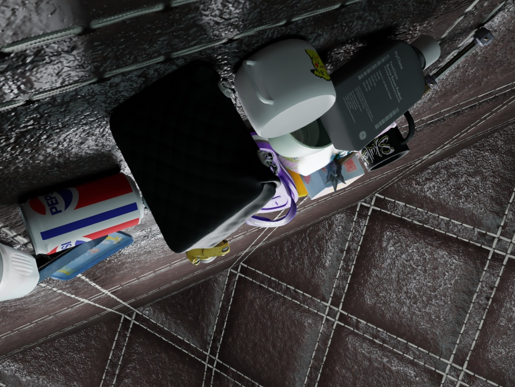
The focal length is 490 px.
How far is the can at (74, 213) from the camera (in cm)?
60.8
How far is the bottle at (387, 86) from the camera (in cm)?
58.7
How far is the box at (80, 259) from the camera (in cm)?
89.9
